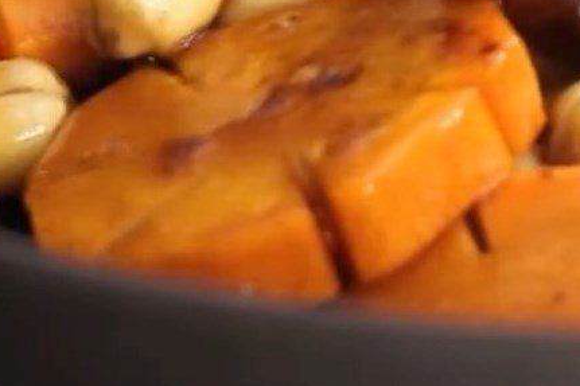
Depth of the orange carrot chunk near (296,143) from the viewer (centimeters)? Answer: 23 cm
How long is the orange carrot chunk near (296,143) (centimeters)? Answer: 5 cm
